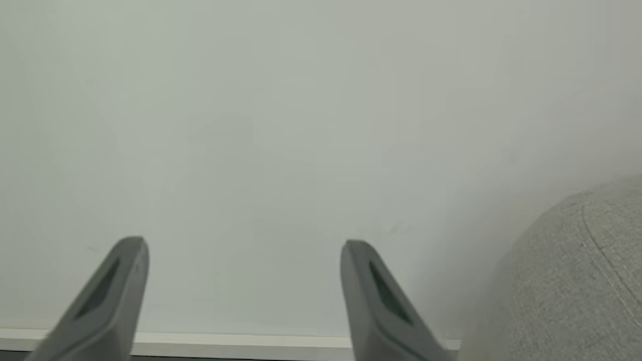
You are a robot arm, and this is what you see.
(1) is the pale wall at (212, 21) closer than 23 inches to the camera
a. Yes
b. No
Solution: a.
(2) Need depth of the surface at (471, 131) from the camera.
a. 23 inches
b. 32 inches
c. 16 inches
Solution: c.
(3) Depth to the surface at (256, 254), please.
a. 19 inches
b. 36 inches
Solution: a.
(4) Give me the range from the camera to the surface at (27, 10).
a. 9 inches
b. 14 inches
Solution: b.
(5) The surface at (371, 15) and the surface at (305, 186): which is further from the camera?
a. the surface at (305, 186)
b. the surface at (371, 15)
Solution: a.
